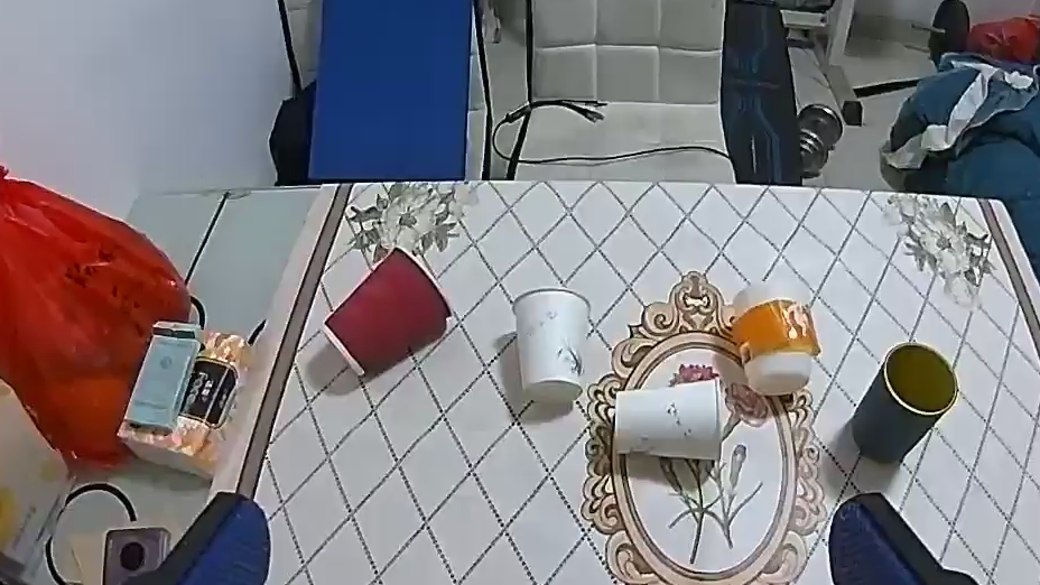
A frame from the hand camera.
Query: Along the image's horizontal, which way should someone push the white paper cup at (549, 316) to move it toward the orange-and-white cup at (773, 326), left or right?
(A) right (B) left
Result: (A)
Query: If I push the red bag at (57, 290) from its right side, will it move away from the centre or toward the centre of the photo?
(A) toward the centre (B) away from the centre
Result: (B)
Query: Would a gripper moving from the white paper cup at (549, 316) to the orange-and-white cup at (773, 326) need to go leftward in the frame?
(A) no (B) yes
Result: (A)
